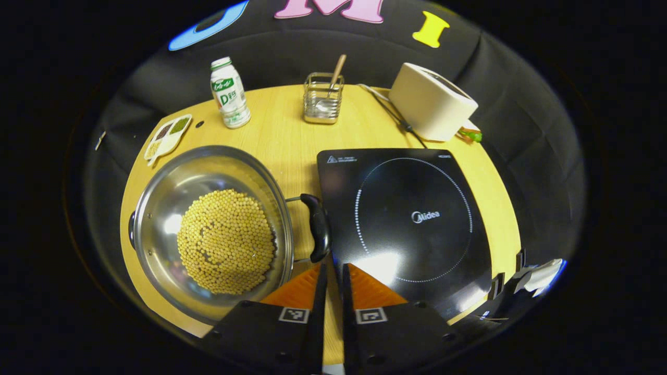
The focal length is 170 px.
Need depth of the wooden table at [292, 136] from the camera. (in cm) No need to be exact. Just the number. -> 31
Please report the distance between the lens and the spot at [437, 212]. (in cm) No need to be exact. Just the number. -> 19
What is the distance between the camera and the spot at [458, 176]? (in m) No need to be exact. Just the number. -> 0.22
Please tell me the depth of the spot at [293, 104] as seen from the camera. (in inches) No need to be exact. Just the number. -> 14
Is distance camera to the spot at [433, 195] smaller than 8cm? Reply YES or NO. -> NO.
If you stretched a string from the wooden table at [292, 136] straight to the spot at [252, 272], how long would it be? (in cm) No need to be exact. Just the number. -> 28
